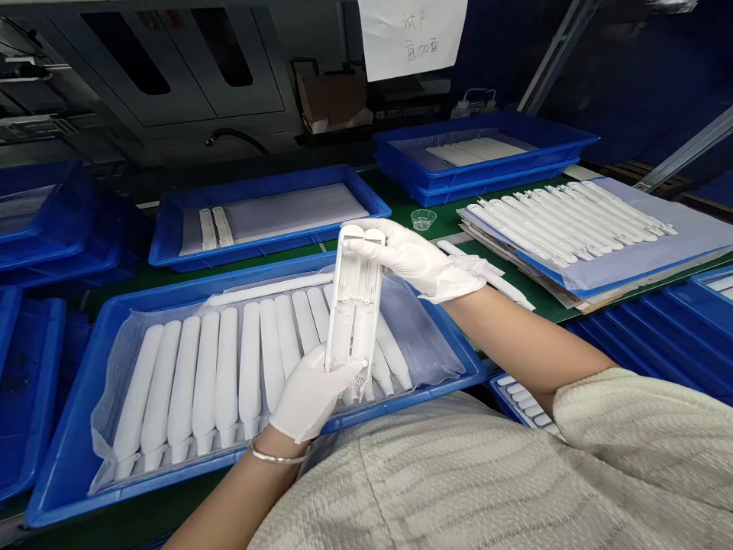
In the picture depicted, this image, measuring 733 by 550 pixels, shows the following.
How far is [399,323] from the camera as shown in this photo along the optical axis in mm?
445

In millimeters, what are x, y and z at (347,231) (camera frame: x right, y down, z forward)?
(-20, -60, 251)

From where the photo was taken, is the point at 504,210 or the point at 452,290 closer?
the point at 452,290

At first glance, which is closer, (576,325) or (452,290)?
(452,290)

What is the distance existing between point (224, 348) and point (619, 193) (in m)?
1.028

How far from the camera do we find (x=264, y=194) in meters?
0.766

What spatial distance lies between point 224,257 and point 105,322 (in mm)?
242

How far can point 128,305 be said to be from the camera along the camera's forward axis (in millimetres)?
467

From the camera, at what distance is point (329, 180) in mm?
790

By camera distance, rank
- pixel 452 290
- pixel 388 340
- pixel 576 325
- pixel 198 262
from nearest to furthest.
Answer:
pixel 452 290, pixel 388 340, pixel 198 262, pixel 576 325

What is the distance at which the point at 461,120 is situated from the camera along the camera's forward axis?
0.884 meters

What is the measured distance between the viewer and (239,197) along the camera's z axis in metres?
0.756

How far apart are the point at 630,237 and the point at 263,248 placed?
80.6cm

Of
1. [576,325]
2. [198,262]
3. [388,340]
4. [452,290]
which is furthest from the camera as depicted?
[576,325]

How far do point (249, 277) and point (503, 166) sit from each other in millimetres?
751

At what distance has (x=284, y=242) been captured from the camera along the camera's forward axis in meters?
0.560

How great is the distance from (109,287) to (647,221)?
4.175 feet

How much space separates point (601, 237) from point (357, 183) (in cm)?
63.0

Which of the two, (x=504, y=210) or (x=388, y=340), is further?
(x=504, y=210)

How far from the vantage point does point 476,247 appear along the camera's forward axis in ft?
1.920

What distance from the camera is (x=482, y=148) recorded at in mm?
781

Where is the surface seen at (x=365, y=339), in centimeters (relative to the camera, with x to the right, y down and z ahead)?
(-0.2, 10.8, 30.1)

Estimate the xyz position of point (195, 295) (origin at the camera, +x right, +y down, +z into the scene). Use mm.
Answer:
(-358, 57, 508)
